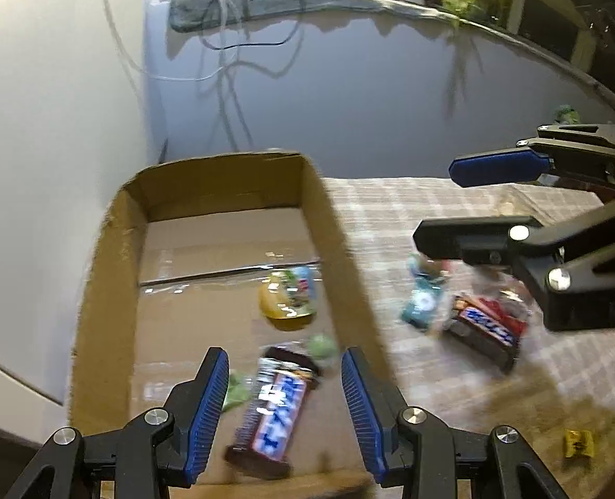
For this image, is pixel (304, 270) less than 600 millimetres away from the camera? Answer yes or no. Yes
Is pixel (152, 248) in front of pixel (329, 69), as seen from the camera? Answer yes or no. Yes
Tell me the distance from the viewpoint to pixel (257, 190). Measure in mm. A rough figure will do. Number only. 298
Estimate how far from the lens pixel (222, 357) is. Measure in mm. A rough figure will do. Number only. 110
Let me know the depth of pixel (371, 13). Measure in mm. A rough figure will do. Number only. 531
How far apart, point to point, are pixel (304, 270) and pixel (152, 248) (mm)? A rough figure will do. Number only. 141
